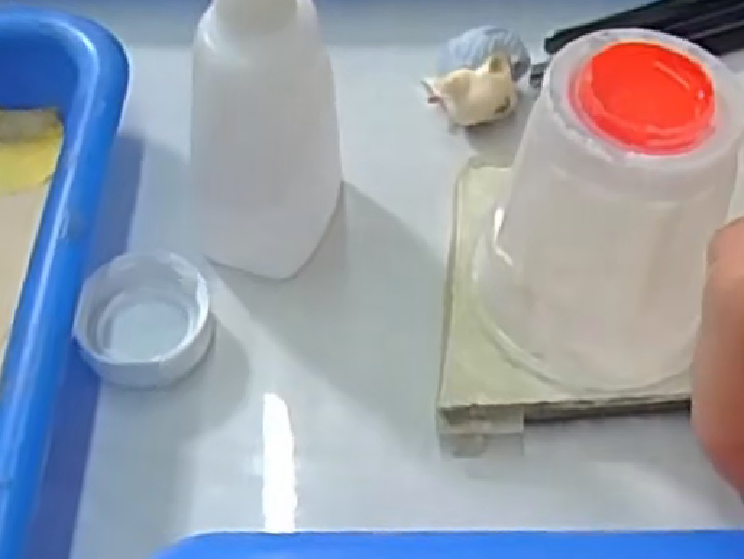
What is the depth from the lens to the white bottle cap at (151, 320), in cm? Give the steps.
Opposite edges: (74, 320), (214, 320)
Physical span across the view ~ 3.2 cm
Span in the image = 214 - 74 = 140 px
Focal length ~ 1060 px
Depth = focal length * physical span / span in the image = 1060 * 3.2 / 140 = 24.2 cm
